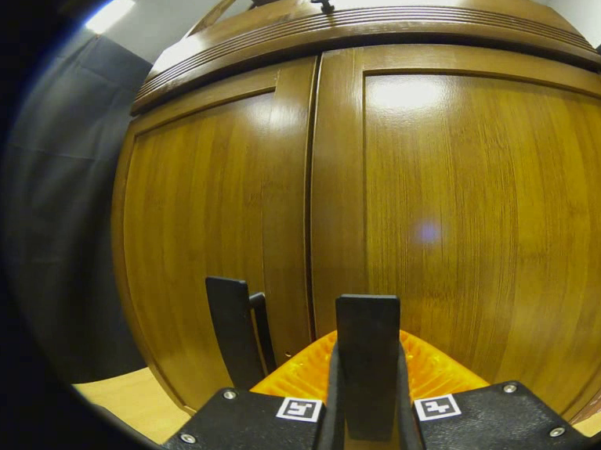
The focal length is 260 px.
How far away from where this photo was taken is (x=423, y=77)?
0.432 ft

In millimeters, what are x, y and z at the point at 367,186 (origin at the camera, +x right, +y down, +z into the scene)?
(40, -27, 147)

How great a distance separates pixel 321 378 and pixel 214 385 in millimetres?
223

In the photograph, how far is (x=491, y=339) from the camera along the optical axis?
11.0cm

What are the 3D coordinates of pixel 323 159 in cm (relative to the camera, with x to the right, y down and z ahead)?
(1.4, -4.9, 15.9)

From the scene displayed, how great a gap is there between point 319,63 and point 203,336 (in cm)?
30.0

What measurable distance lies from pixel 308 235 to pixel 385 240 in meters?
0.049

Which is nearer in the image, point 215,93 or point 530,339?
point 530,339

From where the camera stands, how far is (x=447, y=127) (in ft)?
0.414

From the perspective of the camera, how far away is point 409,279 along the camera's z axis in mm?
135

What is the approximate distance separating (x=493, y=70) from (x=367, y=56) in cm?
9.7

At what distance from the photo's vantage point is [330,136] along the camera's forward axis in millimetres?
157

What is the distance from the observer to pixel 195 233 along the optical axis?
0.219m

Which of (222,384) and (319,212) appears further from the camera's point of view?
(222,384)

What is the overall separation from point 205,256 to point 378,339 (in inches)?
6.50

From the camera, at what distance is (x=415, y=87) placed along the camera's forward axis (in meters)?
0.135

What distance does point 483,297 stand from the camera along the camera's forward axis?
0.377 ft

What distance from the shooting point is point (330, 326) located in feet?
0.509

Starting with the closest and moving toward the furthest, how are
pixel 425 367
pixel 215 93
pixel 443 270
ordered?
pixel 425 367 < pixel 443 270 < pixel 215 93

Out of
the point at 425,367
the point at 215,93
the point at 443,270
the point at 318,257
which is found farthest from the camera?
the point at 215,93

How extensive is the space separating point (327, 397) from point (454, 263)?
0.354 feet

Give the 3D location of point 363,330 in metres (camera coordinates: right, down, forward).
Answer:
(0.028, 0.059, 0.110)

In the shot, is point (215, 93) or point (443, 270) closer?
point (443, 270)
